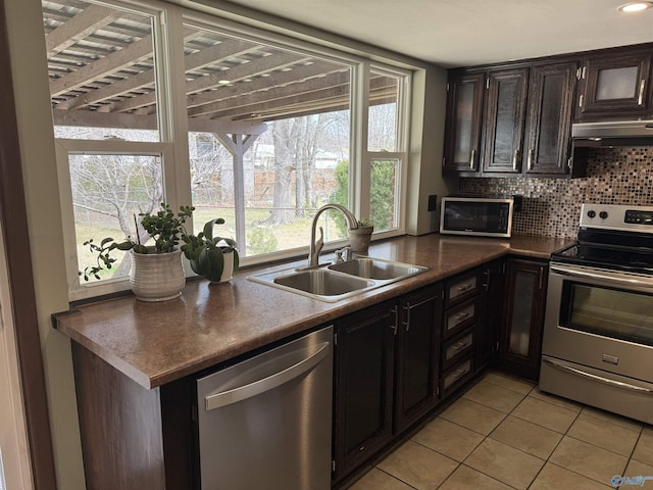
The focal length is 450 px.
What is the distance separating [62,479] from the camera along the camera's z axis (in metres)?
1.74

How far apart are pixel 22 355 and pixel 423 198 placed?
2.76 m

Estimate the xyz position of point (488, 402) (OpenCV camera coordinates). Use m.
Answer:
(0.99, 0.97, 2.78)

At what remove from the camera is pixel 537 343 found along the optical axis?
2936 mm

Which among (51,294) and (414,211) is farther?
(414,211)

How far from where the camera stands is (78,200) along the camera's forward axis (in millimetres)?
1796

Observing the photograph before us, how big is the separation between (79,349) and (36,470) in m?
0.47

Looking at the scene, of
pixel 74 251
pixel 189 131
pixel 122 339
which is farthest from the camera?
pixel 189 131

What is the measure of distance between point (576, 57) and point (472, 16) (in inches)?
44.9

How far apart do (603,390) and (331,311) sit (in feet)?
6.25

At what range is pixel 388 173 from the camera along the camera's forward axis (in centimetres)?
338

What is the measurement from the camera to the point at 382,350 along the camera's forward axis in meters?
2.11

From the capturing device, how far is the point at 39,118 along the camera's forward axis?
1549mm

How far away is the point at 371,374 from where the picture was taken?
207 cm

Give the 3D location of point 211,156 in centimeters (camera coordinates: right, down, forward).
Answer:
(-57, -44, 227)

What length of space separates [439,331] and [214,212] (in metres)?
1.36

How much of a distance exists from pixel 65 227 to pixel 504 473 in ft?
7.27

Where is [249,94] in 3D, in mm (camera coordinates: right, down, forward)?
(-410, -800, 2412)

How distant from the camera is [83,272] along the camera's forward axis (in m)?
1.83

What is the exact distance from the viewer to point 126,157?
1.92 m

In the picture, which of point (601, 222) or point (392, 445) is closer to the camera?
point (392, 445)

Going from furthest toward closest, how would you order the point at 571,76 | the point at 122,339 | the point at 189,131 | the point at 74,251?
1. the point at 571,76
2. the point at 189,131
3. the point at 74,251
4. the point at 122,339

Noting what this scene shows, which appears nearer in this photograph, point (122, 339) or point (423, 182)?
point (122, 339)
